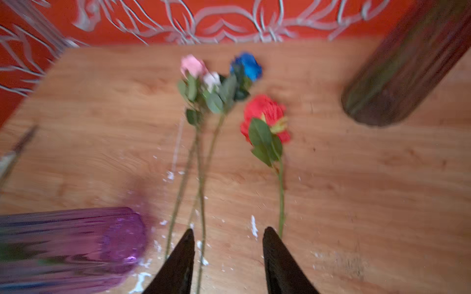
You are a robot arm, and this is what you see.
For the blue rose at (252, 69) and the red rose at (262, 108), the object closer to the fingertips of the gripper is the red rose.
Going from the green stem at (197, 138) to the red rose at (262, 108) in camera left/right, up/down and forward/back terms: 129 millimetres right, 49 millimetres up and 57 millimetres back.
